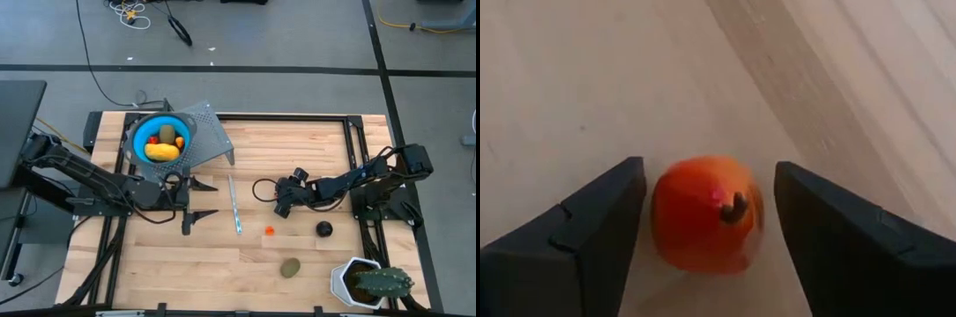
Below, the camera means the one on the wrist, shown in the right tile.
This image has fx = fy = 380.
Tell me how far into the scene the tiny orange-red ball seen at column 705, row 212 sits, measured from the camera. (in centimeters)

That's 8.8 centimeters.

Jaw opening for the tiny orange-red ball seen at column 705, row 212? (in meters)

Around 0.028 meters across.

